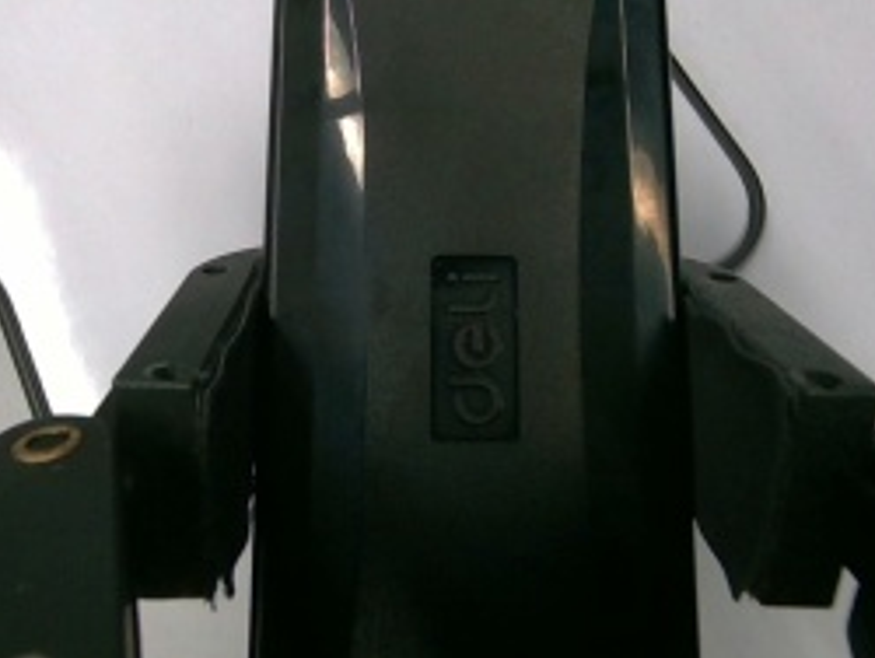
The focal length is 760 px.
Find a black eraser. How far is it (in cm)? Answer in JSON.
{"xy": [463, 264], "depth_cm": 7.9}
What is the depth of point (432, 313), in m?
0.078
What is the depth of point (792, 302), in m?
0.162
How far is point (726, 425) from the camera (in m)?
0.073
